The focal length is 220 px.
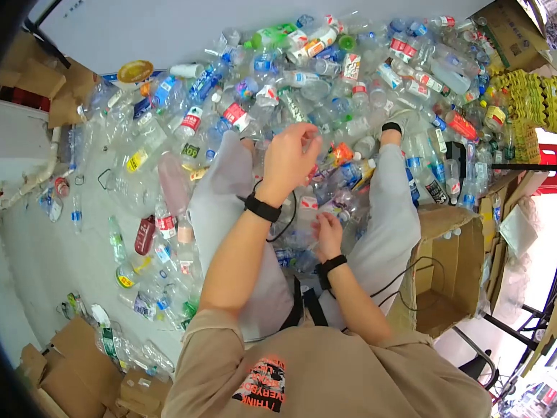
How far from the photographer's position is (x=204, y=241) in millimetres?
386

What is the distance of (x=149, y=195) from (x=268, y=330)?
710 millimetres

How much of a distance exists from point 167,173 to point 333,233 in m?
0.67

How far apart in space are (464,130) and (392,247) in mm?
804

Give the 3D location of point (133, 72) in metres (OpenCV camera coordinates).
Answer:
(-0.626, -0.542, 0.638)

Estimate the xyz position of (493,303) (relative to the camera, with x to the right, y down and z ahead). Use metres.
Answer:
(1.408, 0.676, 0.841)

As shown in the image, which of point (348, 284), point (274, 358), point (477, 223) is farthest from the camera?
point (477, 223)

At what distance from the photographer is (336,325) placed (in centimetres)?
45.9

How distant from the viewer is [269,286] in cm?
44.6

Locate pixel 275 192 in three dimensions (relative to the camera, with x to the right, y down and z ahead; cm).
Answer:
(-0.4, -2.6, 34.8)

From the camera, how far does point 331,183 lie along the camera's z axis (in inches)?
30.55

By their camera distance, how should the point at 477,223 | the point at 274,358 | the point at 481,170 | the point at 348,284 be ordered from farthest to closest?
1. the point at 481,170
2. the point at 477,223
3. the point at 348,284
4. the point at 274,358

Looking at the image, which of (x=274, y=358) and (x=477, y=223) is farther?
(x=477, y=223)

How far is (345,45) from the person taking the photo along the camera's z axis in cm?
62.5

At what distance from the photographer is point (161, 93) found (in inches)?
28.09

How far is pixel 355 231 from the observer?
2.839ft

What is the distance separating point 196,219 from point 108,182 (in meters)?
0.75

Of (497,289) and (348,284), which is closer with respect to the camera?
(348,284)

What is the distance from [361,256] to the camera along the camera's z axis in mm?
535

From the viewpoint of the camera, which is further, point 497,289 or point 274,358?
point 497,289

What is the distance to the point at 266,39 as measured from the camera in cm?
58.2

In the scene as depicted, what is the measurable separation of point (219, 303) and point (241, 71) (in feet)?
2.41

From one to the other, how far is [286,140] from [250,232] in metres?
0.16
